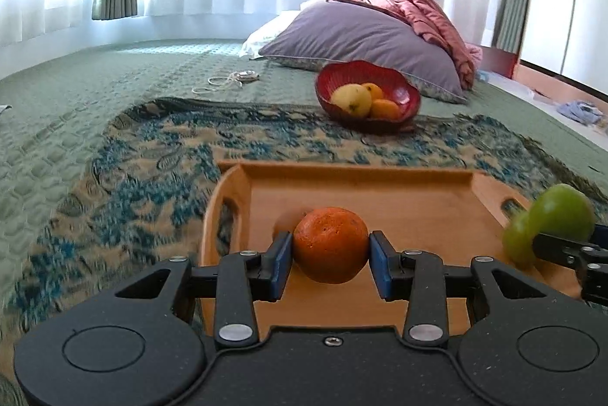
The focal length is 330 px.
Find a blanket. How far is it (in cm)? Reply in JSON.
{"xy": [412, 5], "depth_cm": 113.0}
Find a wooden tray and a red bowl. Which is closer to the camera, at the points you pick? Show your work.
Wooden tray: pixel (449, 214), depth ≈ 36.5 cm
Red bowl: pixel (398, 90), depth ≈ 67.4 cm
Depths: 36.5 < 67.4
Closer: wooden tray
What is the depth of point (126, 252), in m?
0.238
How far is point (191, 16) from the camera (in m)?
1.456
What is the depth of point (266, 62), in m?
1.071
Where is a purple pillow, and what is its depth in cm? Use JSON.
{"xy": [333, 31], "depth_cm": 99.2}
